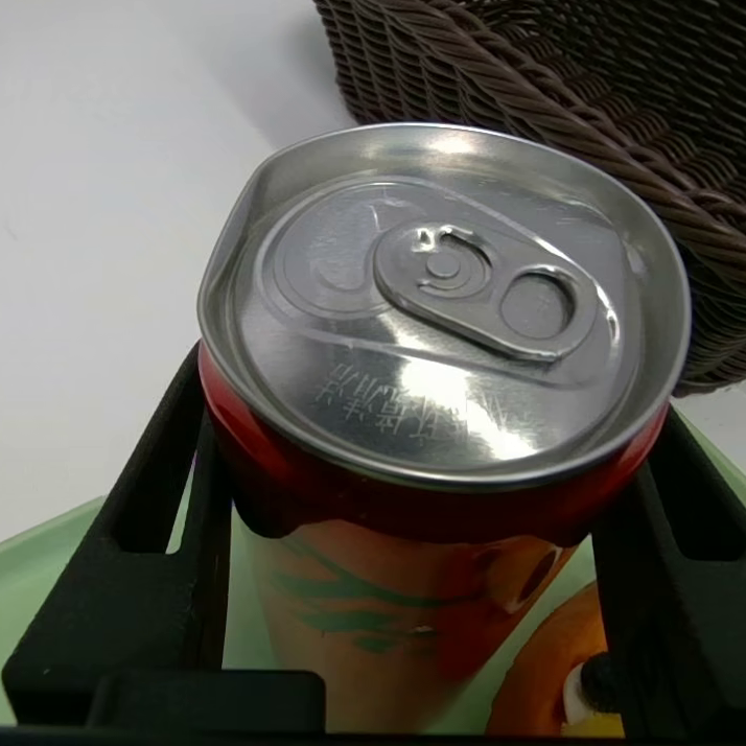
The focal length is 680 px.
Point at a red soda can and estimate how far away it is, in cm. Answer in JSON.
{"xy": [442, 412], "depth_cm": 8.2}
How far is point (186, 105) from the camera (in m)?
0.352
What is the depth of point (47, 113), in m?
0.342
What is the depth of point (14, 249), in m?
0.283
